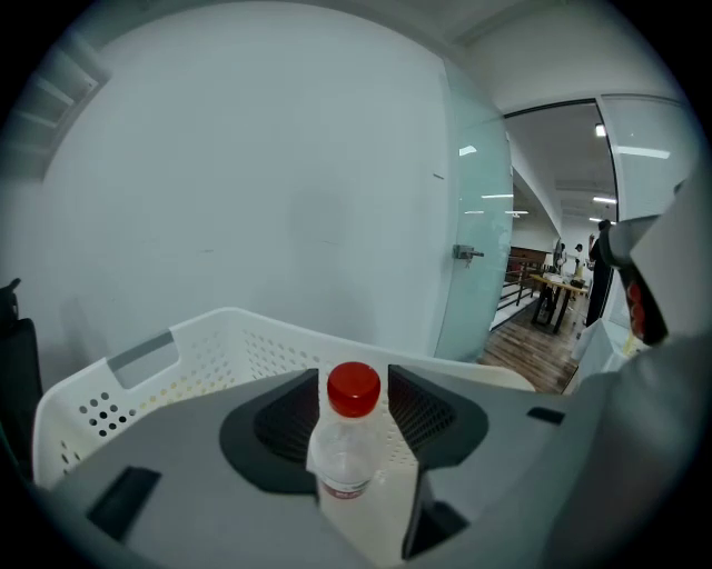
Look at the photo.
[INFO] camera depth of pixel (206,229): 45.9 centimeters
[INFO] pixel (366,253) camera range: 73.8 centimeters
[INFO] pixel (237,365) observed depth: 20.2 centimeters
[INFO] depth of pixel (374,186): 66.9 centimeters
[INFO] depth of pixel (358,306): 78.9 centimeters
